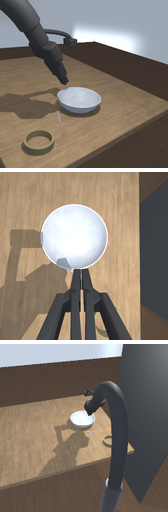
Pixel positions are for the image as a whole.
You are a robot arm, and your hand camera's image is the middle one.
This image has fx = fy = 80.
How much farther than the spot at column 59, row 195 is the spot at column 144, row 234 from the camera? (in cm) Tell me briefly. It's 37 cm deeper.
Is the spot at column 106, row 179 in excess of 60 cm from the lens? No
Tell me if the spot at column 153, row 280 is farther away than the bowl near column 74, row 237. Yes
